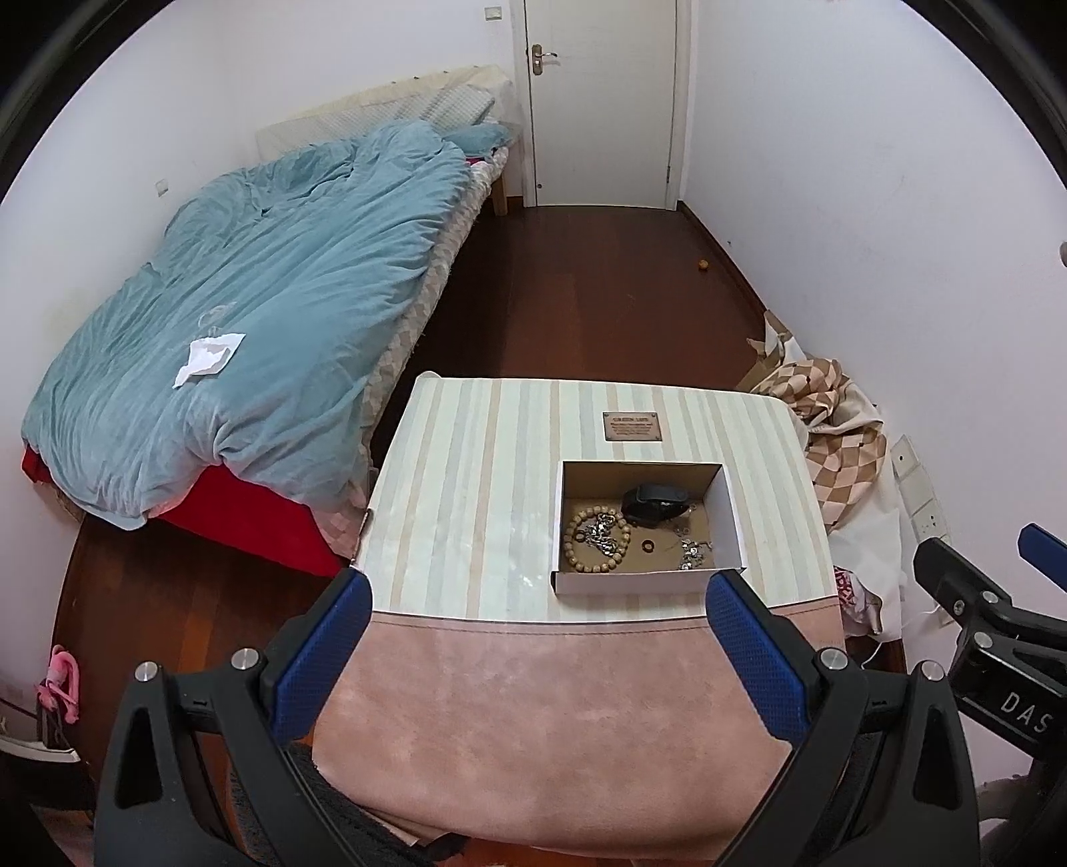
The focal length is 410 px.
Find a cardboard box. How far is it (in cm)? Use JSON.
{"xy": [587, 483], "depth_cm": 44.0}
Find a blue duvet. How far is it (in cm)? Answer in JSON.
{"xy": [301, 254], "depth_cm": 66.5}
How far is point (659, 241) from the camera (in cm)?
182.6
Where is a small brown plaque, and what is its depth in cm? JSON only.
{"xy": [620, 425], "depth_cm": 52.9}
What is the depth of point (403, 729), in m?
0.32
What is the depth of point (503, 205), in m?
2.04
